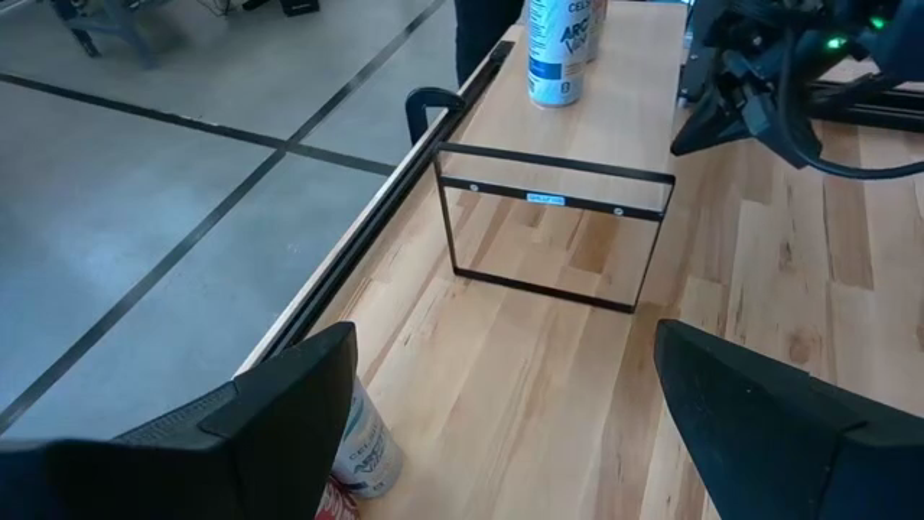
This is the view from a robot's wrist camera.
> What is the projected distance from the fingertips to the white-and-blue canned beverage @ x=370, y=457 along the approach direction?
18.1 centimetres.
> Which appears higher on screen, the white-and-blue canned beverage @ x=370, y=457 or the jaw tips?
The jaw tips.
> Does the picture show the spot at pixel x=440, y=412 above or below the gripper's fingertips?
Below.
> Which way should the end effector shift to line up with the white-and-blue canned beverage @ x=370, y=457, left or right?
Left.
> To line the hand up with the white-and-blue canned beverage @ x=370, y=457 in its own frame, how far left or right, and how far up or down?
Left: 8.2 centimetres, then down: 19.9 centimetres.
